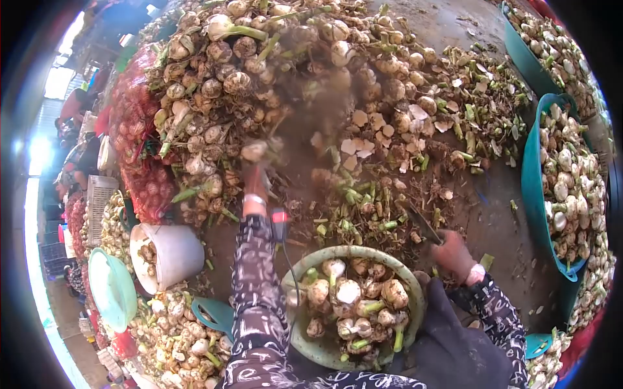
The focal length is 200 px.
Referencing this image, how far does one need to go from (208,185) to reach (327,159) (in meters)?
0.352

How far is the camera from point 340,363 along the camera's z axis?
415 millimetres

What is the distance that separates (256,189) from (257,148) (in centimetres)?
11.1

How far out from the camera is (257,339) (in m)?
0.205

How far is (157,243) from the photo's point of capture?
1.514 feet

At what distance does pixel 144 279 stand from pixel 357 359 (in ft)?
2.520

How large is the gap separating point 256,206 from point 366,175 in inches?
11.07

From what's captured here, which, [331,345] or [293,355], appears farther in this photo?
[331,345]

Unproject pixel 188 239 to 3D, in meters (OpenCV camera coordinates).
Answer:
(-0.445, 0.115, 0.583)

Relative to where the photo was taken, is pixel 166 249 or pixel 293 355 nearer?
pixel 293 355

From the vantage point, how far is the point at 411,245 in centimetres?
47.4

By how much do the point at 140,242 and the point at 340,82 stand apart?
2.701 feet

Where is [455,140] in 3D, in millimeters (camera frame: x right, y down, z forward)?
(387, -183, 438)

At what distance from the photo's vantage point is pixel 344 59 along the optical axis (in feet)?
1.052

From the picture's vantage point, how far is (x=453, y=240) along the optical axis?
324 mm

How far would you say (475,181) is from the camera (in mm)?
419

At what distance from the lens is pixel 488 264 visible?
1.306 ft

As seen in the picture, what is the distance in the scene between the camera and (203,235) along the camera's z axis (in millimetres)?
663

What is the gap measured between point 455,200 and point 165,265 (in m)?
0.860

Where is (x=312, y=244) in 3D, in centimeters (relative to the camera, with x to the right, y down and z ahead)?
(-1.3, 10.3, 53.8)
